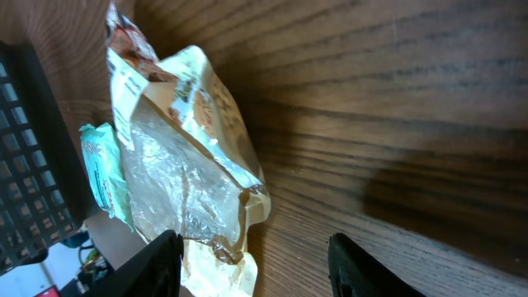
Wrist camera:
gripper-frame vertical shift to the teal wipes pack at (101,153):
47 mm down
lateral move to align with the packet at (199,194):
31 mm to the left
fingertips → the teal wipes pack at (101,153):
240 mm
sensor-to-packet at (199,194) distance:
132 mm
